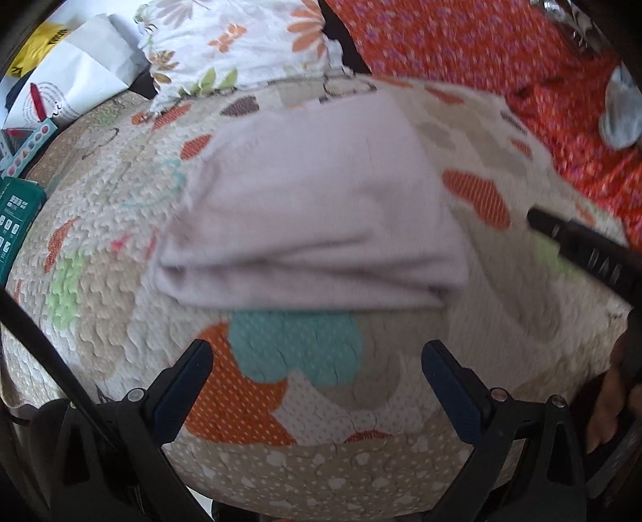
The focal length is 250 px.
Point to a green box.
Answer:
[11, 217]

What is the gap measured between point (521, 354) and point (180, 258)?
25.0cm

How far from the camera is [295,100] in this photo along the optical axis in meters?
0.339

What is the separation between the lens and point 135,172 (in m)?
0.269

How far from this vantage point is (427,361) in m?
0.096

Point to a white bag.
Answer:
(68,83)

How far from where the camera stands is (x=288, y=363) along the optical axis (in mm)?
141

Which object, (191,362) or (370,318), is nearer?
(191,362)

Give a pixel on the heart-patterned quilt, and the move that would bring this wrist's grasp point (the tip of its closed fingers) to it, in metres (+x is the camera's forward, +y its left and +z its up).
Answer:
(313, 406), offset (-0.001, 0.002, -0.046)

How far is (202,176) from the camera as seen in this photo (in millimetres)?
162

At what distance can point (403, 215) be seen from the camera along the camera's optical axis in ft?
0.504

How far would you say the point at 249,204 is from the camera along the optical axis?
0.162 metres

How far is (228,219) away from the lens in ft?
0.506

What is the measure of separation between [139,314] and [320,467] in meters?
0.170

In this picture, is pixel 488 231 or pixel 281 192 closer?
pixel 281 192

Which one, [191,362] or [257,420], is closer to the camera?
[191,362]

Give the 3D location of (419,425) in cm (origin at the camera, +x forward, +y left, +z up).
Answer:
(12.1, -6.3, -9.7)

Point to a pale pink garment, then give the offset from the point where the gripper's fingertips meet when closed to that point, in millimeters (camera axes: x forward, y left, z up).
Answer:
[313, 200], offset (30, 3, 81)

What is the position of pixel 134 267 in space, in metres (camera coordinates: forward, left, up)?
(0.178, 0.165, 0.002)

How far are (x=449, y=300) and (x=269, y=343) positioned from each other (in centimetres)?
12.2

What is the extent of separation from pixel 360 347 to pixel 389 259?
2.19 inches
